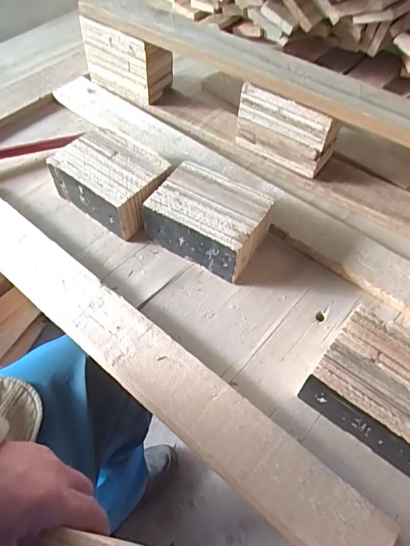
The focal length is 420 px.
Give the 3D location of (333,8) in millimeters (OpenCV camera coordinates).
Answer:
(198, -408, 646)

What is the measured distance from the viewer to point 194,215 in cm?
44.6

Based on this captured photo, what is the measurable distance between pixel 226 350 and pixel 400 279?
0.700 ft

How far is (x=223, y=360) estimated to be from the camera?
0.411 meters

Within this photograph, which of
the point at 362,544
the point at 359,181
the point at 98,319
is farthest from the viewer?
the point at 359,181

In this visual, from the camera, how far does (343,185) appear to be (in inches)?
21.97

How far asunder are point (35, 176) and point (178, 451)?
68.8 centimetres

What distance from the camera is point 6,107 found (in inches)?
23.45

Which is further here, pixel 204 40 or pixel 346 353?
pixel 204 40

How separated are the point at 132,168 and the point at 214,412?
282 millimetres

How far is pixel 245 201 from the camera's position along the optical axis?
46.0 cm

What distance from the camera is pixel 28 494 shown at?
0.988 ft

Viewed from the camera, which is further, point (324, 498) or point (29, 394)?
point (29, 394)

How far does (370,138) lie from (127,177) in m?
0.381

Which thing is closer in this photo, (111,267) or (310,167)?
(111,267)

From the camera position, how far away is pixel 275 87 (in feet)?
1.648

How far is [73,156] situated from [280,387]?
346 mm

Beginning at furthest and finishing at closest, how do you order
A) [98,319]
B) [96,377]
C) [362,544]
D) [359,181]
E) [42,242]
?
[359,181] > [96,377] > [42,242] > [98,319] > [362,544]

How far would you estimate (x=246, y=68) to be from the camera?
0.515m

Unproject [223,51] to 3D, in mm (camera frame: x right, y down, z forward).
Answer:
(24, -292, 552)

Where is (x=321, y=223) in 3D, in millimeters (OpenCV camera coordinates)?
(141, -60, 509)

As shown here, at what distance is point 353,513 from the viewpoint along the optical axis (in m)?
0.329

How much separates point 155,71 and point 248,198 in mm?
332
